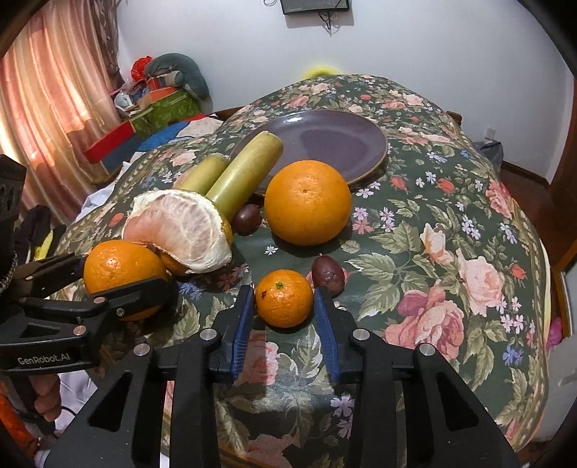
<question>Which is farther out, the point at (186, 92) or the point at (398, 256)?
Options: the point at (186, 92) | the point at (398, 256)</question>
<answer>the point at (186, 92)</answer>
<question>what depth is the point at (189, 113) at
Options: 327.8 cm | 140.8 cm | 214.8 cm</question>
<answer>140.8 cm</answer>
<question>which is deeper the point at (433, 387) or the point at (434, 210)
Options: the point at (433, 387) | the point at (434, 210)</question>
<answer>the point at (434, 210)</answer>
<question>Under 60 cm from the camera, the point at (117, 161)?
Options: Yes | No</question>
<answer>No</answer>
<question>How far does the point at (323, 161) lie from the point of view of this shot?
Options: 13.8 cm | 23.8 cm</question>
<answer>23.8 cm</answer>
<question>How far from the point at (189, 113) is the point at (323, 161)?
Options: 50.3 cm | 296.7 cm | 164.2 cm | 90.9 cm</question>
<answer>164.2 cm</answer>
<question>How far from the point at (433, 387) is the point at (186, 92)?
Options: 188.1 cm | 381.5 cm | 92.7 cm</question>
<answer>188.1 cm</answer>
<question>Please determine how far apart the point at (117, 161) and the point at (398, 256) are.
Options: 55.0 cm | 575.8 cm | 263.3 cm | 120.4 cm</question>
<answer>120.4 cm</answer>
